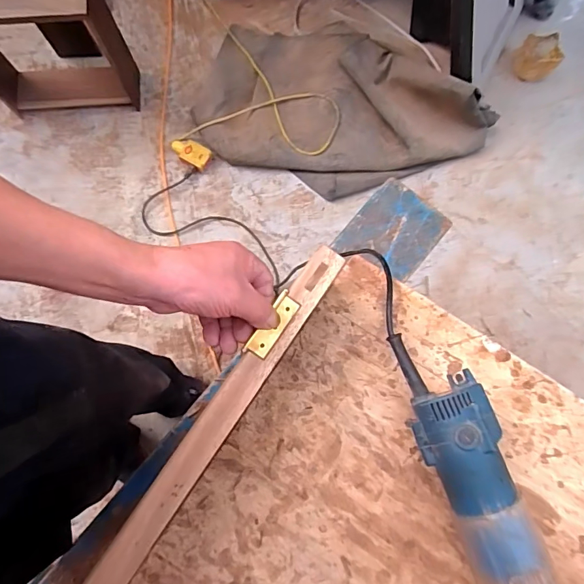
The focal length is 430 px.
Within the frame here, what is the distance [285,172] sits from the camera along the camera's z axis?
1320 millimetres

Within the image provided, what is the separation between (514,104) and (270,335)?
138.0cm

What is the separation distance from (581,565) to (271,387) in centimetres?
37.1

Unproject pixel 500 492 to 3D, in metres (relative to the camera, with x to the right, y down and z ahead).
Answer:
(0.192, 0.184, 0.397)

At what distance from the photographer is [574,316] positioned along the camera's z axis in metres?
1.233

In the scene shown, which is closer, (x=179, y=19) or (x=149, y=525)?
(x=149, y=525)

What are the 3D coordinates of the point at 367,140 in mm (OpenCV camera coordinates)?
(233, -469, 1335)

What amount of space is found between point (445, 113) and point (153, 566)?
1304 mm

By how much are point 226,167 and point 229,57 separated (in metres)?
0.373

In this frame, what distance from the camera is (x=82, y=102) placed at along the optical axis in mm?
1310

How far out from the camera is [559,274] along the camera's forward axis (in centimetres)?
126.1

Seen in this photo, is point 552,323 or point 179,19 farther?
point 179,19

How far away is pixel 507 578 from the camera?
0.375 meters

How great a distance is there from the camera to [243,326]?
0.398 m

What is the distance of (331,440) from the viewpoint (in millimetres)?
475

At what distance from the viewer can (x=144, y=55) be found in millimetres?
1375

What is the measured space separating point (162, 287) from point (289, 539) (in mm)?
307

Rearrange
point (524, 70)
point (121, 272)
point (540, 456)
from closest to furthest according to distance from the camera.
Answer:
point (121, 272), point (540, 456), point (524, 70)

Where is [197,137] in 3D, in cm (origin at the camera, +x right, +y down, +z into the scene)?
(-28.5, -46.7, 130.7)

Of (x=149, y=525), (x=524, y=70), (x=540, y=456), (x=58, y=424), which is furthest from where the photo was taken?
(x=524, y=70)

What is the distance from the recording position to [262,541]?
454 mm

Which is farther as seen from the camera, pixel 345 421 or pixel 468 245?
pixel 468 245

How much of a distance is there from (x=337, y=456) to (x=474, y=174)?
114.3cm
